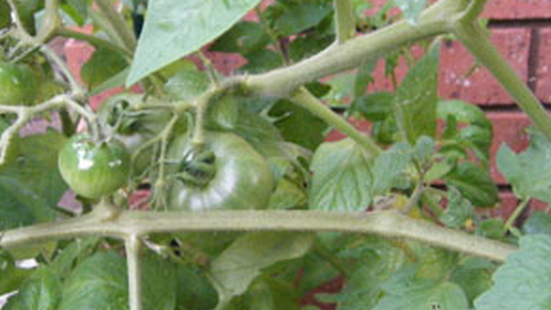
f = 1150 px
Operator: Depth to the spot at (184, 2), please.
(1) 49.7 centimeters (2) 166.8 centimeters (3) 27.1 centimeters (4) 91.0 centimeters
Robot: (1) 49.7 centimeters
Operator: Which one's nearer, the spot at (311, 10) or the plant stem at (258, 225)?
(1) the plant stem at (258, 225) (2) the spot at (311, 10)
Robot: (1) the plant stem at (258, 225)
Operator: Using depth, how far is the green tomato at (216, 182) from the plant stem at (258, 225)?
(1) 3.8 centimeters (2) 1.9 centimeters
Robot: (1) 3.8 centimeters
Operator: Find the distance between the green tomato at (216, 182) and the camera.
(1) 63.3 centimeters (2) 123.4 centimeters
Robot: (1) 63.3 centimeters
